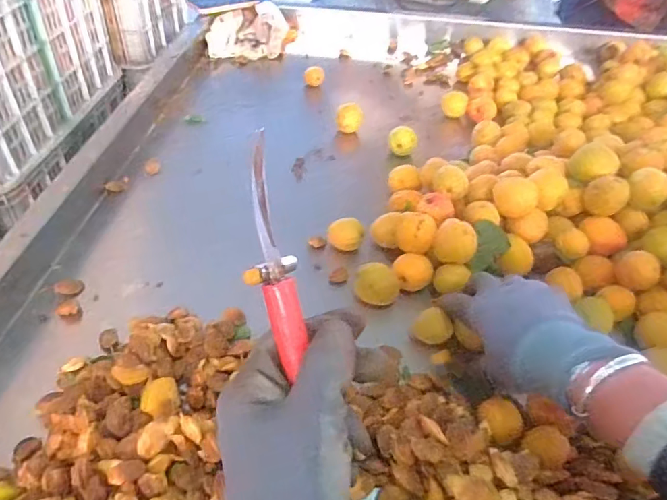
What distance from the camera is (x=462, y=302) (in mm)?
431

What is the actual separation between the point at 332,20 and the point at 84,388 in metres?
0.884

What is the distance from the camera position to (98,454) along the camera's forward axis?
34.3 centimetres

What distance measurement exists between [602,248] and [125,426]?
0.507 m

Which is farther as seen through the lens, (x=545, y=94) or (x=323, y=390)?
(x=545, y=94)

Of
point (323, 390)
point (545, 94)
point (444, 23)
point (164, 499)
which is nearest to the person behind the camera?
point (323, 390)

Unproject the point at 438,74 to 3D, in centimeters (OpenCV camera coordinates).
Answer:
(19.0, -32.1, 90.7)

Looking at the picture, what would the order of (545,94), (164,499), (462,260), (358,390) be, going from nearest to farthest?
(164,499)
(358,390)
(462,260)
(545,94)

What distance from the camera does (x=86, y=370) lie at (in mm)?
404

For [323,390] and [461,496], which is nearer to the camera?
[323,390]

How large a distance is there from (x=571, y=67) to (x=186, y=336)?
83.4cm

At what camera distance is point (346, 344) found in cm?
24.3

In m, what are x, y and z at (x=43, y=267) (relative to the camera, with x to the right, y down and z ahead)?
(-0.298, 0.018, 0.491)

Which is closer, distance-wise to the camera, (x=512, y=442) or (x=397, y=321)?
(x=512, y=442)

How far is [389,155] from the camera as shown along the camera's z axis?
2.369 ft

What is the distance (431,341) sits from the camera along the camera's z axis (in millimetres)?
470

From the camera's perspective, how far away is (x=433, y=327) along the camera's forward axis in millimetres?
469

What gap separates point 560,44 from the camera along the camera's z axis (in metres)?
1.091

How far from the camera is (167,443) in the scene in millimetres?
358

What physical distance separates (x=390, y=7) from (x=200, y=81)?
21.86 inches

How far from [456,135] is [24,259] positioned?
0.628 meters

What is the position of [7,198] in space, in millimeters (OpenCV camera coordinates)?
(-549, -87, 800)

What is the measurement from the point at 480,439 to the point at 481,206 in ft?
0.820
